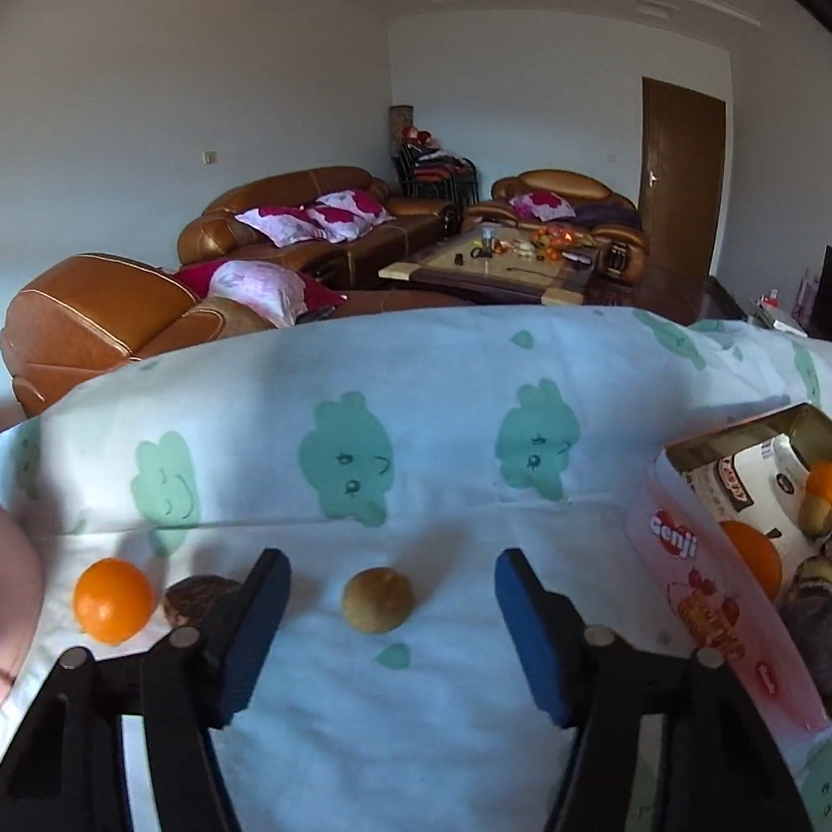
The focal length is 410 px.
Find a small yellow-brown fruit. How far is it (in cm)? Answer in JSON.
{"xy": [378, 597], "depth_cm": 13.9}
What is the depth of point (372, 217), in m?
2.533
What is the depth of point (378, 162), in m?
3.367
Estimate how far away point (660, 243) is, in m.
3.075
